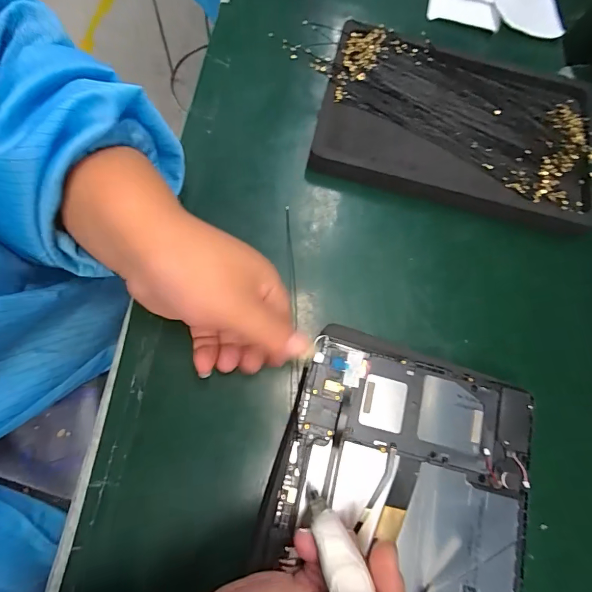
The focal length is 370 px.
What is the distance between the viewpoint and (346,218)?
0.975 ft

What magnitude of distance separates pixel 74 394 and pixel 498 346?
30.4 cm

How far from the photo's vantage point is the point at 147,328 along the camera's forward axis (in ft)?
0.874

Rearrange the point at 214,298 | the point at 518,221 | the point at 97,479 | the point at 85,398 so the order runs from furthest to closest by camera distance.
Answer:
1. the point at 518,221
2. the point at 85,398
3. the point at 97,479
4. the point at 214,298

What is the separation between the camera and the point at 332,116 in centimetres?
31.0

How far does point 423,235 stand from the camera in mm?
295

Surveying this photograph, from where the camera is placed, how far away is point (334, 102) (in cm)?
31.7

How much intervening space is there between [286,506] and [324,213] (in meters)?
0.206

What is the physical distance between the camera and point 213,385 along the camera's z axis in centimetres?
27.1

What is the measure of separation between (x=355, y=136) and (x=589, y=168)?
0.652 feet

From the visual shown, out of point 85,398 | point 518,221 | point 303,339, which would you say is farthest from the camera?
point 518,221

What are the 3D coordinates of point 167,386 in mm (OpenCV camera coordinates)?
(-90, 63, 265)

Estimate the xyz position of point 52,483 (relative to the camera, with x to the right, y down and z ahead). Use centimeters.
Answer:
(-15.3, 11.8, 24.2)

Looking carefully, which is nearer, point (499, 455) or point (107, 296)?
point (499, 455)

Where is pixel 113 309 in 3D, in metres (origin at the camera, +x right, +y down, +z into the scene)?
(-0.146, 0.011, 0.302)

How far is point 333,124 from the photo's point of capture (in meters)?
0.306

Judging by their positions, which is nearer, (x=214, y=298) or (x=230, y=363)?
(x=214, y=298)

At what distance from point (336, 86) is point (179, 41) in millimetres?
1101

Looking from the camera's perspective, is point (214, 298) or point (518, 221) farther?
point (518, 221)

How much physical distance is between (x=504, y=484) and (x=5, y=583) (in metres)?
0.293

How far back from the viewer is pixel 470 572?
0.219m

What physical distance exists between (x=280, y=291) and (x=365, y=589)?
0.499 feet

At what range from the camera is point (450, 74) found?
326 mm
